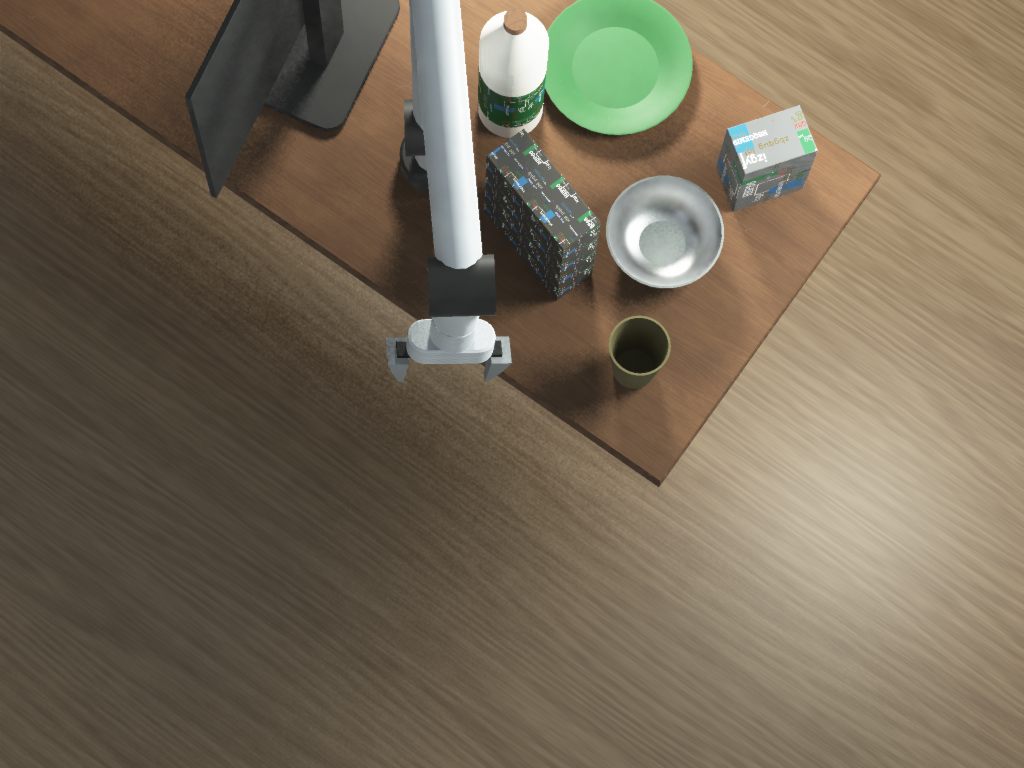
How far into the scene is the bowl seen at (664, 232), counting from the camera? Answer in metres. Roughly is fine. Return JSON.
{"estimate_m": 3.7}
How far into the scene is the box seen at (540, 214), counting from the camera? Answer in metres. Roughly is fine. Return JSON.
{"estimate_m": 3.4}
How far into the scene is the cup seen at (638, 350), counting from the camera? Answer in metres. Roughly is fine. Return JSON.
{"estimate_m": 3.6}
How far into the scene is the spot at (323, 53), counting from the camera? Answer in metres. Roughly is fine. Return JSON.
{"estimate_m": 3.6}
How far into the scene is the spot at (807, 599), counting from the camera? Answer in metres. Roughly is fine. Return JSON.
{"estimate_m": 4.3}
